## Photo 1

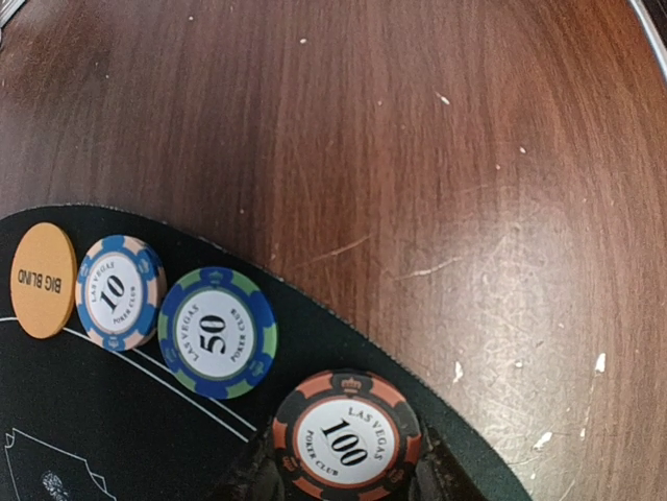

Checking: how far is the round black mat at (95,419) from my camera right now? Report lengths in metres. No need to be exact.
roughly 0.10 m
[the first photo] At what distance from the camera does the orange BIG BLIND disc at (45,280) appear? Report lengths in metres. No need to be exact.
roughly 0.11 m
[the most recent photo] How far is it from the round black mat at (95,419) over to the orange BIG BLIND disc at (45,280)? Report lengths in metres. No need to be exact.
roughly 0.06 m
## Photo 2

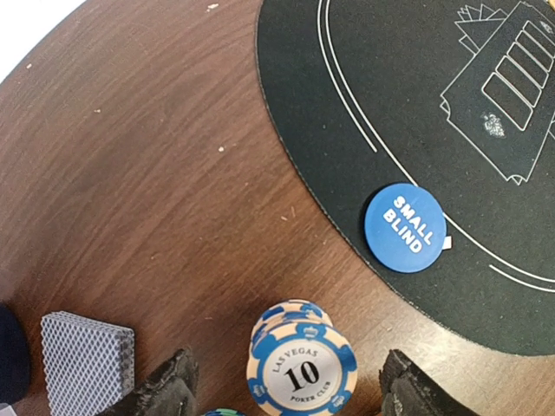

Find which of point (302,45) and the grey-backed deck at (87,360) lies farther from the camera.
point (302,45)
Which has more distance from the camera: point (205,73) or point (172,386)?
point (205,73)
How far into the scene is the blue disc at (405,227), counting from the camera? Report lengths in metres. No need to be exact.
roughly 0.15 m
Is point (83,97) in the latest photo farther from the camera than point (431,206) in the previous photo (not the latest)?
yes
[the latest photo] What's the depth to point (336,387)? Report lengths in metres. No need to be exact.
roughly 0.09 m
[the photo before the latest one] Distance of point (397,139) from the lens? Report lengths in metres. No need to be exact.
roughly 0.11 m
